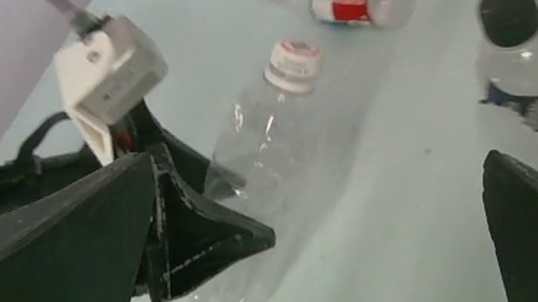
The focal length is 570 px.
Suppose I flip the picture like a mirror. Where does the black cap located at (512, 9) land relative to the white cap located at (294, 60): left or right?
left

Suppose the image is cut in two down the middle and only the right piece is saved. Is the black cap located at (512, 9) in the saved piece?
yes

